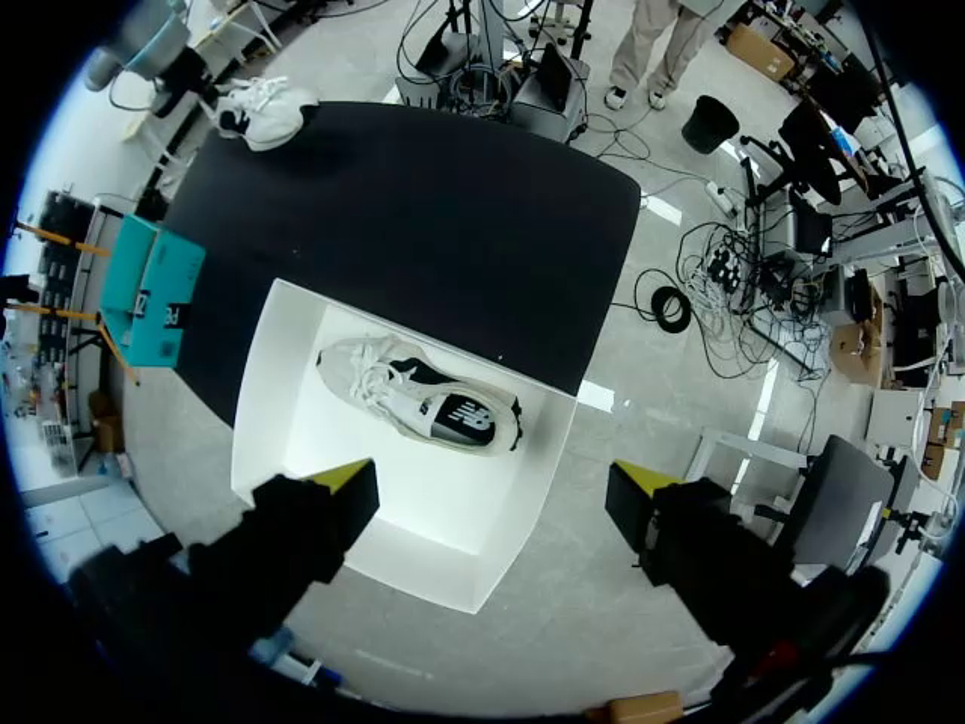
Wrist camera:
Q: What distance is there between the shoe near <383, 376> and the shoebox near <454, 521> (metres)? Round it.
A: They're about 0.25 metres apart.
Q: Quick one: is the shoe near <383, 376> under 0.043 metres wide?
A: no
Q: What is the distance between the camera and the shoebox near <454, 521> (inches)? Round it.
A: 17 inches.
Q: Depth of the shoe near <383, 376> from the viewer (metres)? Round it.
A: The shoe near <383, 376> sits about 0.37 metres away.
